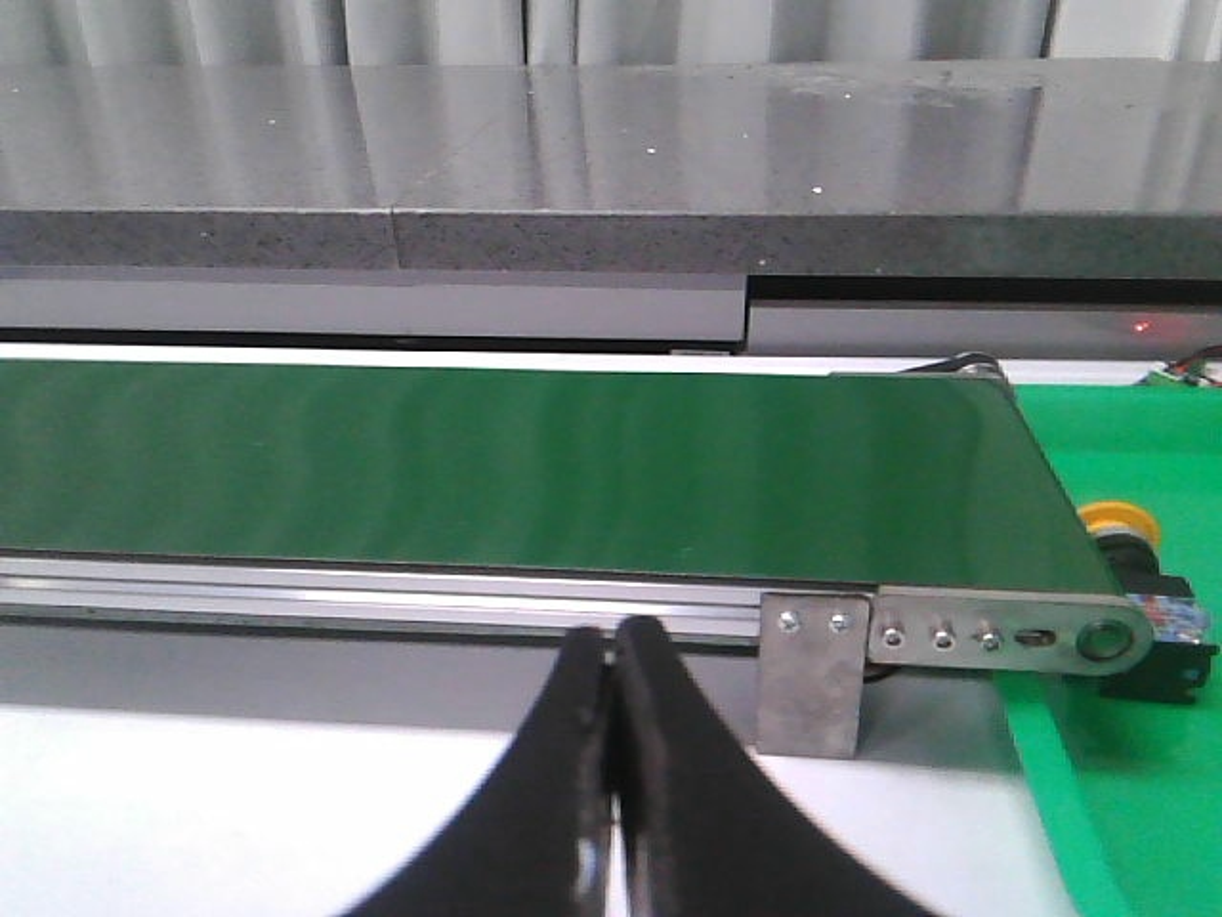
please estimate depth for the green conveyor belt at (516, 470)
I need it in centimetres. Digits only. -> 35.6
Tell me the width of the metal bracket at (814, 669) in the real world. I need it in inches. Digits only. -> 1.3
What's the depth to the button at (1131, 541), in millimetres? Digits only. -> 364
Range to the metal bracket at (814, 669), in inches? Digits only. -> 11.8
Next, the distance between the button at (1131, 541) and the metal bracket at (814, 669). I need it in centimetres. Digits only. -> 15.4
